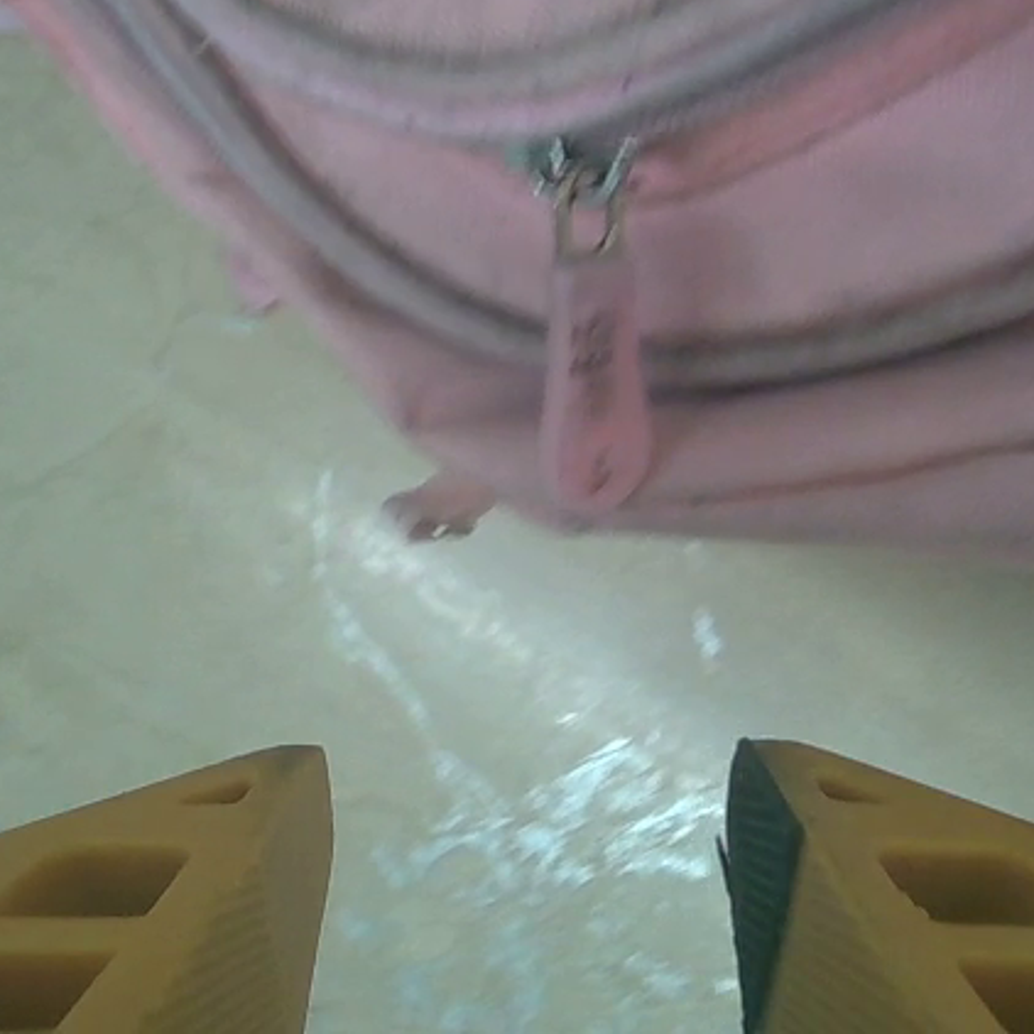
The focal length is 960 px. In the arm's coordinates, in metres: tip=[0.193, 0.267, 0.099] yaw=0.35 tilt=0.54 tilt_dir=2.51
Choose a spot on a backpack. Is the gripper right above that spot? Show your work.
Backpack: pixel (770, 199)
Where the gripper would land: (694, 634)
Gap right in the image ~ 0.020 m
Gap up in the image ~ 0.061 m
Image right, in the arm's axes = (cos(yaw), sin(yaw)) = (cos(0.35), sin(0.35)) = (0.939, 0.343)
Image up, in the arm's axes = (-sin(yaw), cos(yaw)) = (-0.343, 0.939)
Move = gap right * image right + gap up * image up = 0.020 * (0.939, 0.343) + 0.061 * (-0.343, 0.939) = (-0.002, 0.064) m
Goal = tip + move = (0.193, 0.267) + (-0.002, 0.064) = (0.191, 0.331) m
Distance to move = sqrt((-0.002)**2 + 0.064**2) = 0.064 m
Lined up (within 0.02 m)? 0.064 >= 0.02, so no
